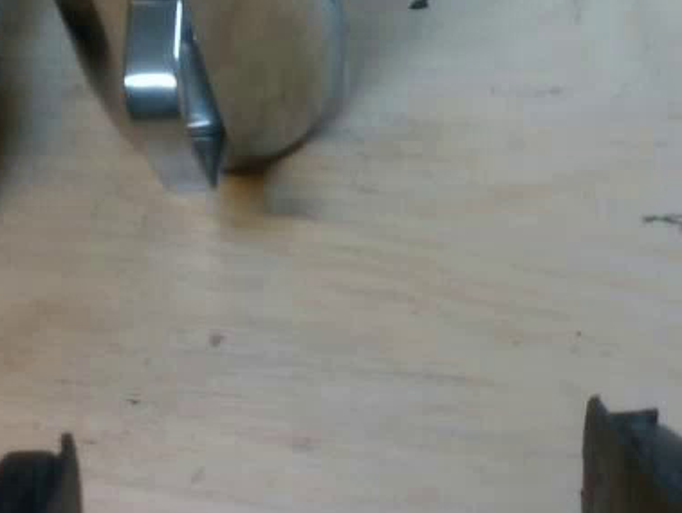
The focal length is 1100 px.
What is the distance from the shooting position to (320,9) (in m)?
0.301

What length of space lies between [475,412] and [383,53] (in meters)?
0.121

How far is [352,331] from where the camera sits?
0.996 feet

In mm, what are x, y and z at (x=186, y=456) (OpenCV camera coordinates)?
(-41, 53, 290)

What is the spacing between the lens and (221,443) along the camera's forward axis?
0.291 m

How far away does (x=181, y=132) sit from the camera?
0.260 metres

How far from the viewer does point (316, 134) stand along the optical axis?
33.5 centimetres

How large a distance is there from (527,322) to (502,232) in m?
0.029

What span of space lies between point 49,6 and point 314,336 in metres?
0.151

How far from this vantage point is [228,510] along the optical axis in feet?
0.927

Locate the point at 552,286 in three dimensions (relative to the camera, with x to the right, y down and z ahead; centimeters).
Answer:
(5.8, 0.8, 30.6)

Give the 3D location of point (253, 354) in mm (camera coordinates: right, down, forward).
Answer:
(-24, 27, 303)

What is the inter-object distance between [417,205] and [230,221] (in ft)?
0.181

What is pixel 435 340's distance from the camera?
301 millimetres

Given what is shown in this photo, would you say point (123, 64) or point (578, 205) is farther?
point (578, 205)

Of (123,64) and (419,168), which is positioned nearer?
(123,64)

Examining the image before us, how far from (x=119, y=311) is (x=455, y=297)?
0.095 m

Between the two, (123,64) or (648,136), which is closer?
(123,64)

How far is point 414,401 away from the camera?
0.960 ft

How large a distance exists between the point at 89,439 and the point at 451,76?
0.153 metres

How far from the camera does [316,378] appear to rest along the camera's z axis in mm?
298
